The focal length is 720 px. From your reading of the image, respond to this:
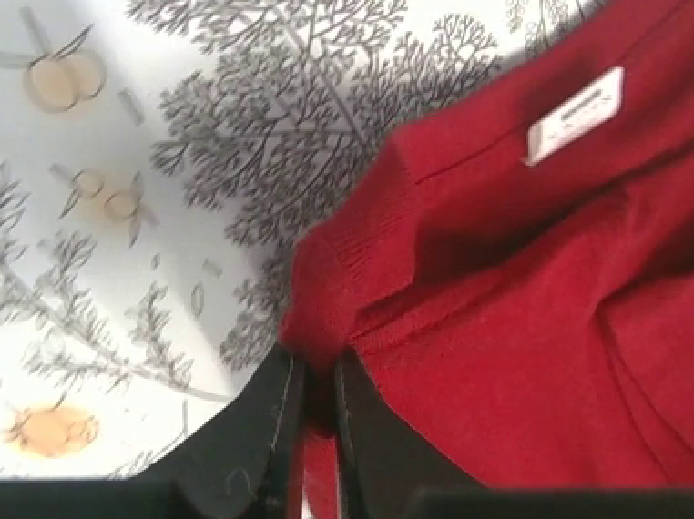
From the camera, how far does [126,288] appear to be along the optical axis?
170mm

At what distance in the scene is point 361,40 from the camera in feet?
0.527

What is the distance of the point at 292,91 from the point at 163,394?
0.289ft

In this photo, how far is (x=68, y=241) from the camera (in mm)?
158

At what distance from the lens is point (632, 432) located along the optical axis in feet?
0.751

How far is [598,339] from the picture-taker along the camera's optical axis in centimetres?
19.5

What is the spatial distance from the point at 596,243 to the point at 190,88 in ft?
0.329

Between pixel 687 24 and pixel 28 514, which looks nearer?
pixel 28 514

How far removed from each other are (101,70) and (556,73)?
0.099 meters

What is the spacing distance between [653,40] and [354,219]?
0.278ft

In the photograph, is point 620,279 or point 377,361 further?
point 620,279

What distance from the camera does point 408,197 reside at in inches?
5.87

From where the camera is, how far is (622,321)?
0.194 metres

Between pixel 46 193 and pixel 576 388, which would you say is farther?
pixel 576 388

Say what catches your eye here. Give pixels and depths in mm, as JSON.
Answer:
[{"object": "small white neck label", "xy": [576, 117], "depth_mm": 164}]

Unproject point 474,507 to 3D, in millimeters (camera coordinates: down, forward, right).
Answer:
(13, 37, 7)

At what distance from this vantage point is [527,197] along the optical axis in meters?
0.167

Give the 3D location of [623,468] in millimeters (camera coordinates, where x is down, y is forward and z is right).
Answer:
(70, 239, 92)
